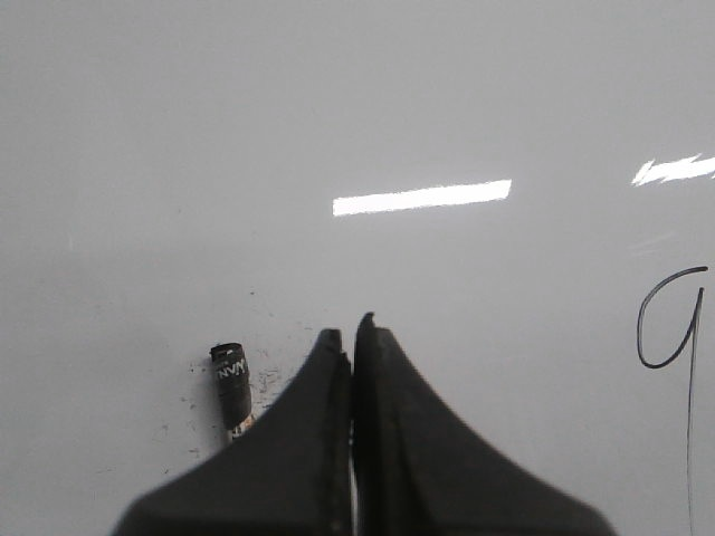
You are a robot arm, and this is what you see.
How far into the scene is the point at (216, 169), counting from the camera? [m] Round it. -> 0.35 meters.
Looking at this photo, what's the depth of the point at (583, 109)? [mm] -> 371 millimeters.
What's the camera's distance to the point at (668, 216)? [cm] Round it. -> 38 centimeters.
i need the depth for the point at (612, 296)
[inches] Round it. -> 15 inches.
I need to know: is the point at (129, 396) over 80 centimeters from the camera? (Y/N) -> N.
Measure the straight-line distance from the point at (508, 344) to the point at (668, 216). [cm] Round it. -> 14 centimeters.
